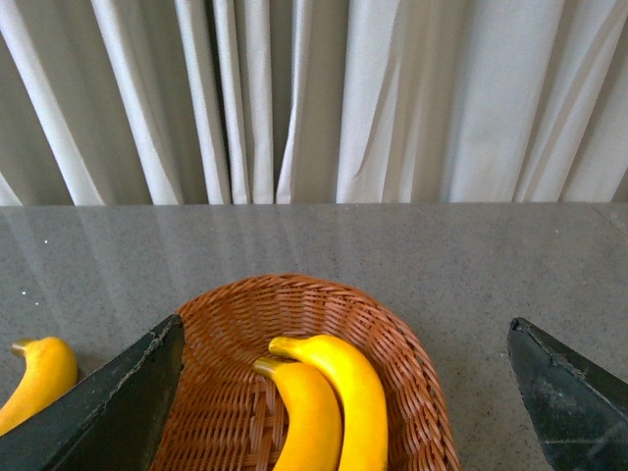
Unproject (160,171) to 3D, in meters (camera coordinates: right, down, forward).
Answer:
(-0.244, -0.109, 0.617)

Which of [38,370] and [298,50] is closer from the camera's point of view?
[38,370]

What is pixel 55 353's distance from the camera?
13.69 inches

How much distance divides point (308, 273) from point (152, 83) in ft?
1.167

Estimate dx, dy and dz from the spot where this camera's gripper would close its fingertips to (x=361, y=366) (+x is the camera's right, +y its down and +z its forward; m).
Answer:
(0.029, 0.077, 0.206)

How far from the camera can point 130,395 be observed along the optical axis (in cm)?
7.3

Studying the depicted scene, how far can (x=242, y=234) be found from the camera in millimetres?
572

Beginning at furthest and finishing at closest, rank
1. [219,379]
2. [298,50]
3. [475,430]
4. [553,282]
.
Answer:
[298,50], [553,282], [219,379], [475,430]

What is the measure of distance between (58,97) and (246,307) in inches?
17.36

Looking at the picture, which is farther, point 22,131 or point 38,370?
point 22,131

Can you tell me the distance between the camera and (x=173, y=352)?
0.090 metres

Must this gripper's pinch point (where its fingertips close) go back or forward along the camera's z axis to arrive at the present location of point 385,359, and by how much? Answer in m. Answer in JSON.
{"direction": "forward", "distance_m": 0.224}

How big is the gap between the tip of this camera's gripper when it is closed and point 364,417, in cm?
19.9

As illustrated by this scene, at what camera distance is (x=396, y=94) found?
1.703ft

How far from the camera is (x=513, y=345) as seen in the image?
98 millimetres

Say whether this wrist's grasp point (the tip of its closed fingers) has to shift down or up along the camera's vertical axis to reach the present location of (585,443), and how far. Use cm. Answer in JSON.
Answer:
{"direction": "down", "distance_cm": 1.7}

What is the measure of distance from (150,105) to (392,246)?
401 mm

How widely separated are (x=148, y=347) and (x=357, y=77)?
49.9 cm

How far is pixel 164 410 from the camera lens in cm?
8.8

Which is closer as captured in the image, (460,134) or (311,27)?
(311,27)

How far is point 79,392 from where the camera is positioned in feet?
0.226

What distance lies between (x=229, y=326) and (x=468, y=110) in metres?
0.438

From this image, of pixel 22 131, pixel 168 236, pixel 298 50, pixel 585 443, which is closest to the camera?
pixel 585 443

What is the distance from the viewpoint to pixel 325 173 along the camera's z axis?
2.083 feet

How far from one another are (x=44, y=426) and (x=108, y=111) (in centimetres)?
65.4

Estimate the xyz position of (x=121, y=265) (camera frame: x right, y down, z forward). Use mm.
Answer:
(-255, 34, 513)

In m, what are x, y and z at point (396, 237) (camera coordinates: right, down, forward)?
(0.117, -0.003, 0.555)
